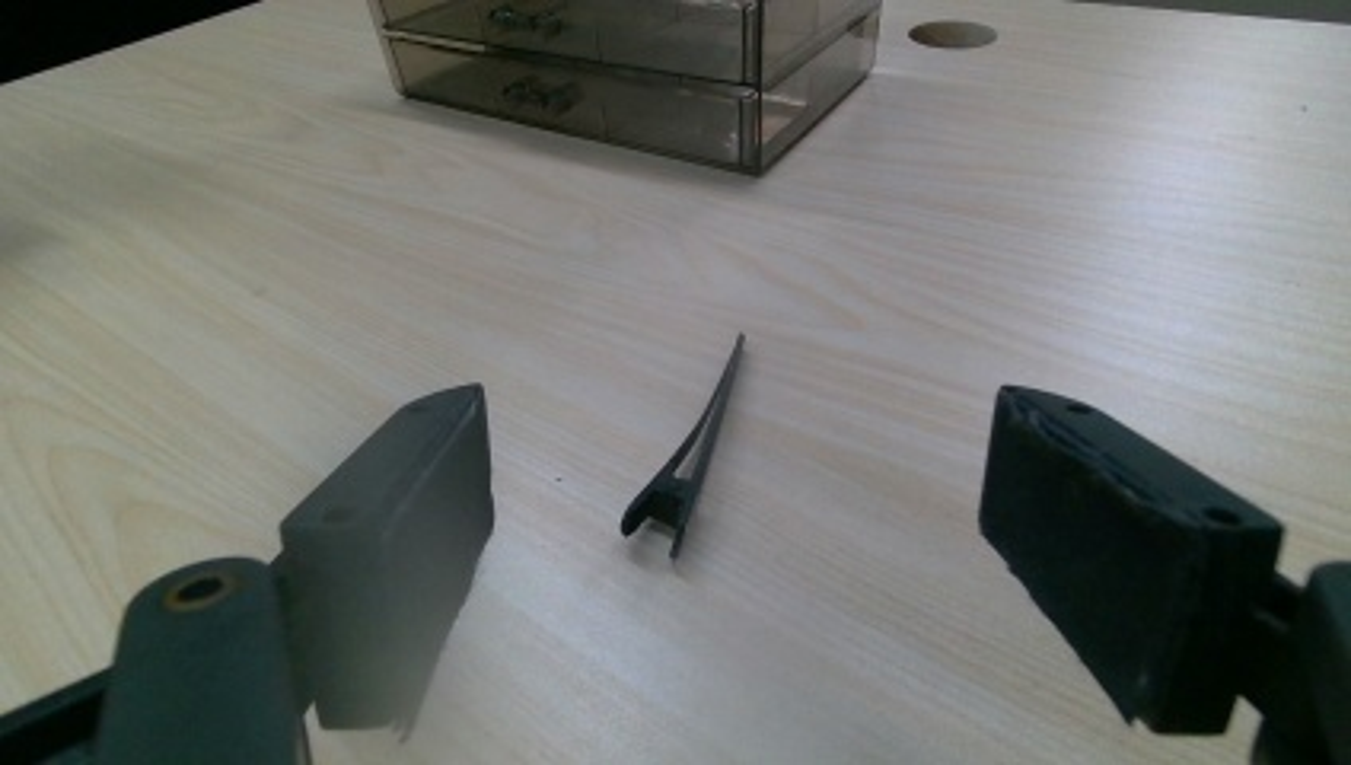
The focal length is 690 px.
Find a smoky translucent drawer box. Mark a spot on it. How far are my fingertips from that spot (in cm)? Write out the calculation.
Where the fingertips would meet: at (728, 435), depth ≈ 11.2 cm
Smoky translucent drawer box: at (728, 125), depth ≈ 28.5 cm
Forward = object depth - fingertip depth = 28.5 - 11.2 = 17.3 cm
Right of the fingertips ≈ 1.4 cm
Down from the fingertips ≈ -11.5 cm
Distance = √(forward² + right² + down²) = √(17.3² + 1.4² + (-11.5)²) = 20.8 cm
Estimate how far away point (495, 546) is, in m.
0.17
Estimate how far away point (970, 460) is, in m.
0.18
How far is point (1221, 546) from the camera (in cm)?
6.3
